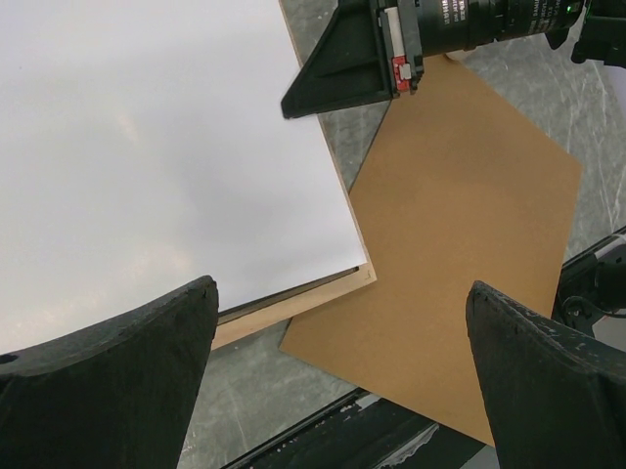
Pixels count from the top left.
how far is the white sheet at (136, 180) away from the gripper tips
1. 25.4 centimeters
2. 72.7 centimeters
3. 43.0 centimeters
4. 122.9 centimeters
1

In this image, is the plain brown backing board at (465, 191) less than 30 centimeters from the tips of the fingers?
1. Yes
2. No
2

